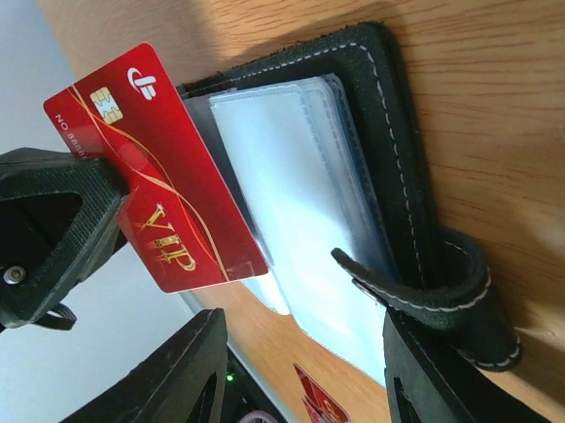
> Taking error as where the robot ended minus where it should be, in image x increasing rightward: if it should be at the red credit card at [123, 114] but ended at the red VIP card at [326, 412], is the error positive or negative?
Positive.
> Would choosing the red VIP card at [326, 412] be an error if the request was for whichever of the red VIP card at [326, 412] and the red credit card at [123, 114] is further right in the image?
No.
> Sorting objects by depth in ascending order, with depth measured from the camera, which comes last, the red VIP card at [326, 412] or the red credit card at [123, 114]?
The red VIP card.
